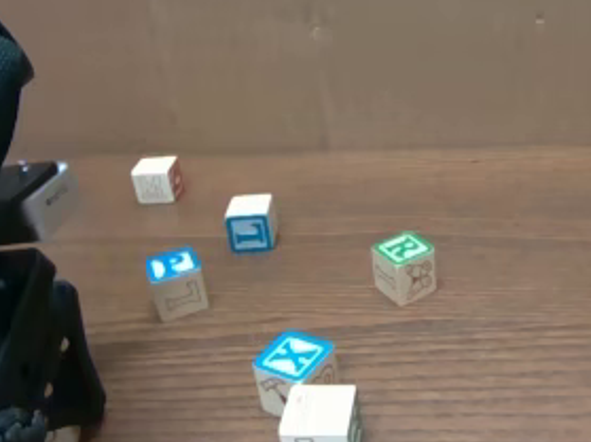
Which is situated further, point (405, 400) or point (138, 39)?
point (138, 39)

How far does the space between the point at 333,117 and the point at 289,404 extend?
1.196 ft

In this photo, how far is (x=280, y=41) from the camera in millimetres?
613

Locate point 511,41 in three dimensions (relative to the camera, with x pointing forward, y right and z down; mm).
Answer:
(554, 182, -152)

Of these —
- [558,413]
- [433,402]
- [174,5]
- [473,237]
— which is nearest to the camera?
[558,413]

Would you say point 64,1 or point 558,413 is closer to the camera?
point 558,413

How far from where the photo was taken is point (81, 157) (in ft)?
2.361

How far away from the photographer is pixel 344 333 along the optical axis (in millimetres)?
402

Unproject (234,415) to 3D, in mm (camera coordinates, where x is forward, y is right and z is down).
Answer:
(361, -29, 98)

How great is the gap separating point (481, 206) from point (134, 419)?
0.284 meters

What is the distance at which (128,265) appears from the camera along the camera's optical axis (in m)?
0.513

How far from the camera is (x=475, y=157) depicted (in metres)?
0.588

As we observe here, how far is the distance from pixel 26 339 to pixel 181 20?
1.326 ft

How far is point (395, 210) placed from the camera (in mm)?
523

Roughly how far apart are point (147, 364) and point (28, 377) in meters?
0.114

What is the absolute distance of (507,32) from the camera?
1.809 feet

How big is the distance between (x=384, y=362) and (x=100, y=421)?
0.148 meters

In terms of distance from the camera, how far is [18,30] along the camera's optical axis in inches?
27.05

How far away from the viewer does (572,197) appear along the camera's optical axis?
49.7 cm

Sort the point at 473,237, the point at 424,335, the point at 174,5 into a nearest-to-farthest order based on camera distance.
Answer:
the point at 424,335
the point at 473,237
the point at 174,5

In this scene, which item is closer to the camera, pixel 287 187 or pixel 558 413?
pixel 558 413

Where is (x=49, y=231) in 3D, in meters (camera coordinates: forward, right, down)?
(0.348, -0.114, 0.005)

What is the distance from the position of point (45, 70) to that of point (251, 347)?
422 mm
